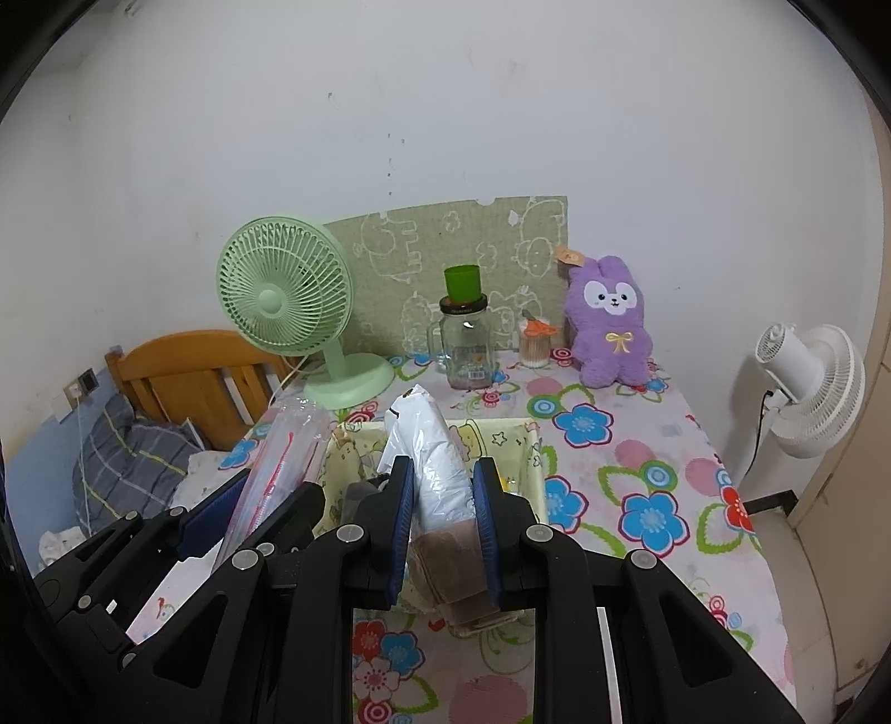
* **the striped packet at (281, 463)-the floral tablecloth table at (641, 473) closer to camera:** The striped packet.
* **the cotton-swab jar at (535, 339) - width:** 0.062 m.
* **range the floral tablecloth table at (641, 473) to the green desk fan at (290, 311):** 0.481 m.
* **depth reading for the green desk fan at (290, 311):** 0.419 m.
